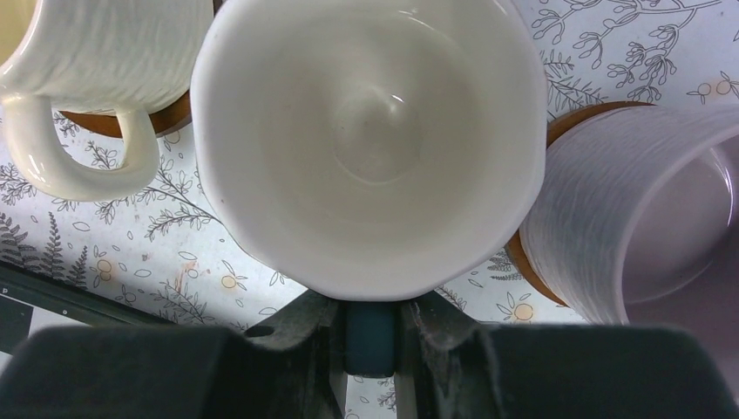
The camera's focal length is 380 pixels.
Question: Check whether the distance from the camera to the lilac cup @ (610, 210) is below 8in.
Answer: yes

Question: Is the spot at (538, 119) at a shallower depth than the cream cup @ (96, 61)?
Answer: yes

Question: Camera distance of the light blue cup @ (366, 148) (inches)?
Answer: approximately 4.7in

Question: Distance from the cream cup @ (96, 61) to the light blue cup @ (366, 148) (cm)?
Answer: approximately 10.1cm

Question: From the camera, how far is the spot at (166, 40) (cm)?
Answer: approximately 15.3cm

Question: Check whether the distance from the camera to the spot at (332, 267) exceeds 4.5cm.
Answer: yes

